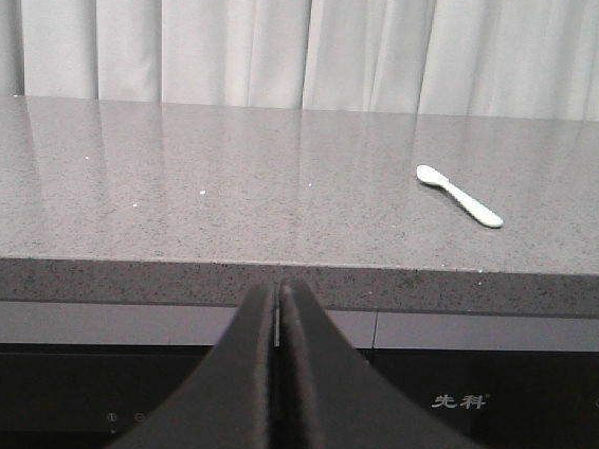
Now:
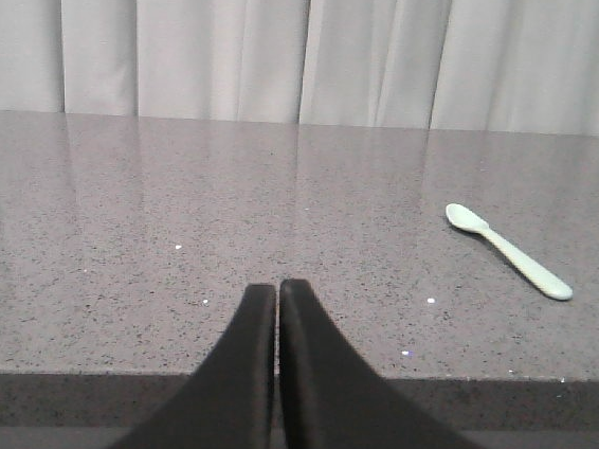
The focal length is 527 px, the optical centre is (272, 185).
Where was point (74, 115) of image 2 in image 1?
[106, 102]
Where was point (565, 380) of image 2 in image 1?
[482, 271]
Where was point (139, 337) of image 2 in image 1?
[179, 242]
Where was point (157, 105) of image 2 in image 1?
[178, 92]
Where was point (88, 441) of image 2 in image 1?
[144, 312]
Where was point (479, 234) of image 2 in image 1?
[440, 187]
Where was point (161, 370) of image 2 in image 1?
[196, 259]
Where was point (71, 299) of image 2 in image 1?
[127, 221]
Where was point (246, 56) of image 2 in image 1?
[255, 50]
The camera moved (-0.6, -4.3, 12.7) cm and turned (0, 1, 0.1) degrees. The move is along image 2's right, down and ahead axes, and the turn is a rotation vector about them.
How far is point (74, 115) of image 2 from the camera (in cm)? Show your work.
Match in image 1: (106, 102)
Lens distortion: small
With the camera's turn undone = (106, 102) rotated by (0, -1, -0.1) degrees = (96, 102)
Parallax in x = 96 - 74 = 22 px
Pixels from centre = 96 - 272 = -176 px
Depth = (focal length × move right - pixels from centre × move ahead) / parallax = (527 × (-0.6) - (-176) × 12.7) / 22 = (-316.2 - (-2235.2)) / 22 = 1919 / 22 = 87.2 cm
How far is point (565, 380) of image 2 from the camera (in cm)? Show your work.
Match in image 1: (482, 271)
Lens distortion: small
With the camera's turn undone = (482, 271) rotated by (0, -1, -0.1) degrees = (472, 270)
Parallax in y = 270 - 380 = -110 px
Pixels from centre = 270 - 185 = 85 px
Depth = (focal length × move down - pixels from centre × move ahead) / parallax = (527 × (-4.3) - 85 × 12.7) / (-110) = (-2266.1 - 1079.5) / (-110) = -3345.6 / (-110) = 30.4 cm
